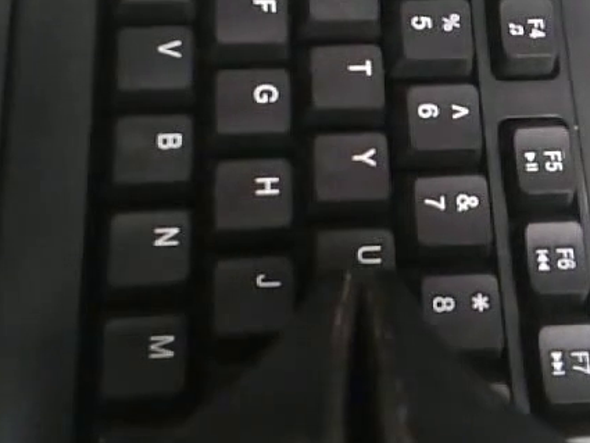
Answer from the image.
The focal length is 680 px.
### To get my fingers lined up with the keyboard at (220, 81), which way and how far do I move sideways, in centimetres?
2.7 left

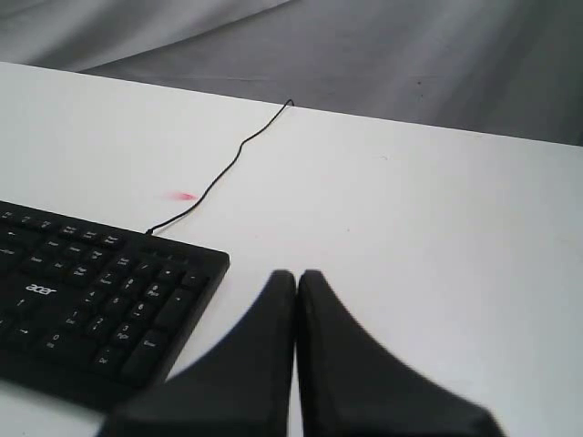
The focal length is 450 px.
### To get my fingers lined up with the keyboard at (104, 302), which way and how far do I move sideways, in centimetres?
13.0 left

